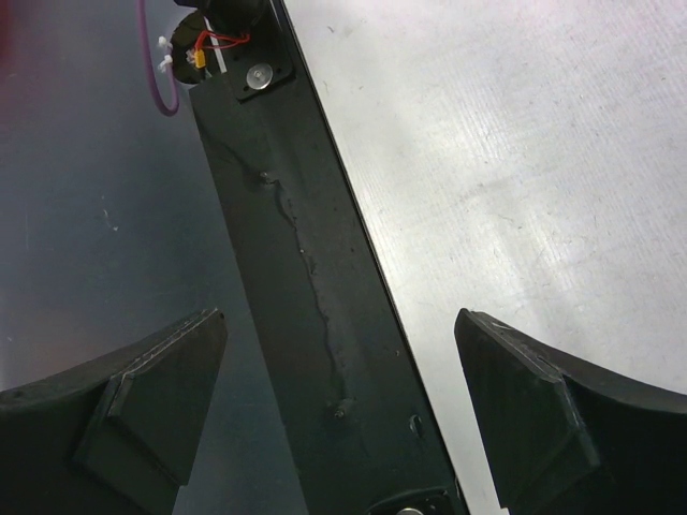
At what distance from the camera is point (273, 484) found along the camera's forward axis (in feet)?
1.271

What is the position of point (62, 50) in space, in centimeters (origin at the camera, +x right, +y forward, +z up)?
(-36.3, 54.5, 26.8)

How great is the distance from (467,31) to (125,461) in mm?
427

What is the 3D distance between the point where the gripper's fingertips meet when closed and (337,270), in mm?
246

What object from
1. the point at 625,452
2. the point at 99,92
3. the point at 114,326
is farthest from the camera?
the point at 99,92

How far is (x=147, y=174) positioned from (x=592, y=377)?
49.2cm

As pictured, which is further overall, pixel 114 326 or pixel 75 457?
pixel 114 326

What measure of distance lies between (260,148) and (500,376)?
378 millimetres

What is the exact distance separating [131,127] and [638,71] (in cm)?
51.3

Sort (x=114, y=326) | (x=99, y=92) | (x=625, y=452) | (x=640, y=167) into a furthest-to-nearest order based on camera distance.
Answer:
1. (x=99, y=92)
2. (x=114, y=326)
3. (x=640, y=167)
4. (x=625, y=452)

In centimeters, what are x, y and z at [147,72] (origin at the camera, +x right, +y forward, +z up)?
(-22.7, 49.0, 21.5)

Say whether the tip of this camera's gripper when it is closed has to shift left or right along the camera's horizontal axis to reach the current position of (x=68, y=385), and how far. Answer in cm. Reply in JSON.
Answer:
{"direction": "left", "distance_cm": 4.7}

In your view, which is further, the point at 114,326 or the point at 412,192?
the point at 114,326

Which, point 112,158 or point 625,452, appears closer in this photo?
point 625,452

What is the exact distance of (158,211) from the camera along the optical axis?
1.528 ft

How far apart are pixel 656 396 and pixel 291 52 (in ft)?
1.480

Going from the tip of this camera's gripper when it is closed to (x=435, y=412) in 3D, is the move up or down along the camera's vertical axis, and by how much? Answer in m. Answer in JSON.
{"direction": "down", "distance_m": 0.113}

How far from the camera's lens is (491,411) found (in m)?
0.116

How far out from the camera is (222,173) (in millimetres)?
446

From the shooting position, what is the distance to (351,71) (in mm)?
419

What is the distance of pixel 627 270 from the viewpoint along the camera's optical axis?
0.327 metres

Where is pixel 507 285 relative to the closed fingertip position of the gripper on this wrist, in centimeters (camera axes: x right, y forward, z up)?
(14.1, 20.2, -0.6)

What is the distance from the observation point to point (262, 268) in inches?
16.45

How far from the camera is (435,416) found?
13.94 inches

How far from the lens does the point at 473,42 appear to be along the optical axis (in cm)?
38.6

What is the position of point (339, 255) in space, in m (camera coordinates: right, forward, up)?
(-0.001, 0.396, 0.000)

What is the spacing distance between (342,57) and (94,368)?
408mm
